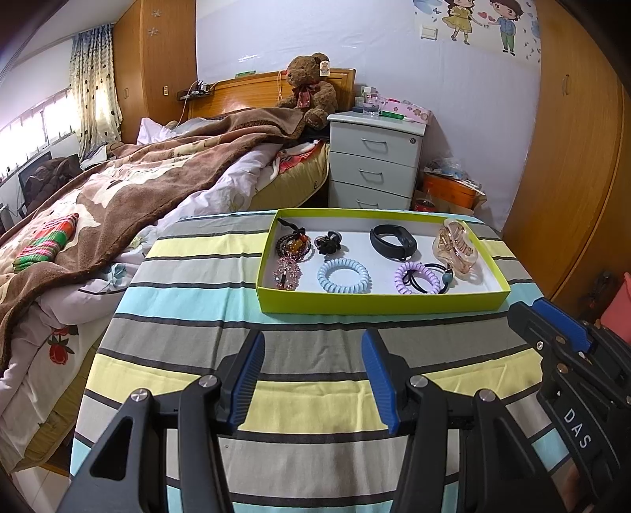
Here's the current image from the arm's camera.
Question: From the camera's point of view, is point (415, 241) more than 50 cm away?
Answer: No.

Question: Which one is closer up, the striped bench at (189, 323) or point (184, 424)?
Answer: point (184, 424)

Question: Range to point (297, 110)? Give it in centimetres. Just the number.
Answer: 98.1

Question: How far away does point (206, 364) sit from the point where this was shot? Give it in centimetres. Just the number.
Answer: 18.2

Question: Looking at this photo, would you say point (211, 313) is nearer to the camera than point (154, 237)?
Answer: Yes.

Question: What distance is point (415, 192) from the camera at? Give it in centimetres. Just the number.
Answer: 102.4

